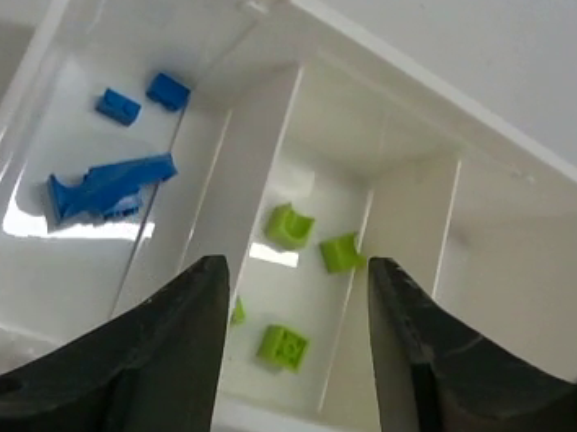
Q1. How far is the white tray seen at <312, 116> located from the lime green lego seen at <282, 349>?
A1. ~10.4 centimeters

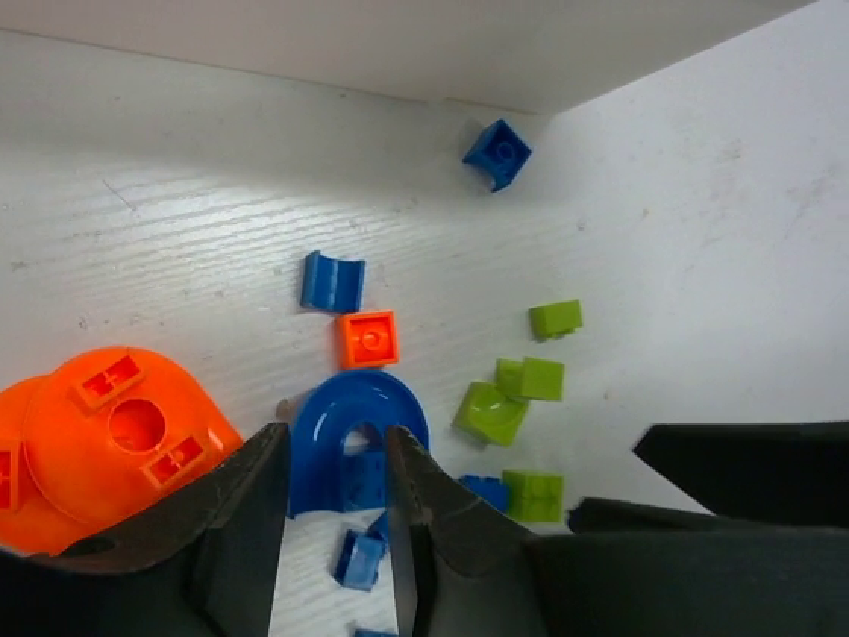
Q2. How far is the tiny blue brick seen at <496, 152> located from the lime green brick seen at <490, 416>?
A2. ~8.5 centimeters

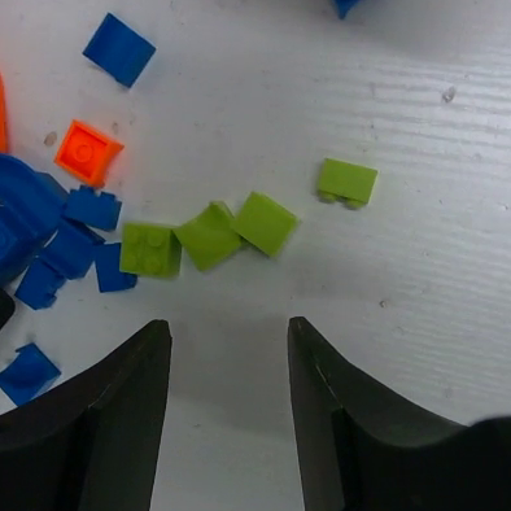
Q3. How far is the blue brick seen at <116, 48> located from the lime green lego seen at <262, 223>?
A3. ~7.4 centimeters

